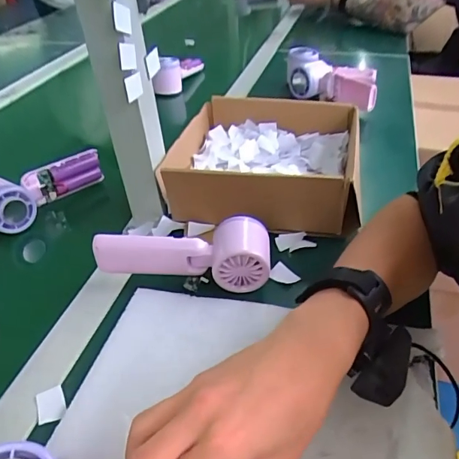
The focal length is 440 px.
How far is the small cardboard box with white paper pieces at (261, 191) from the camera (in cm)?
54.9
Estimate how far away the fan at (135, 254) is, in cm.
43.0
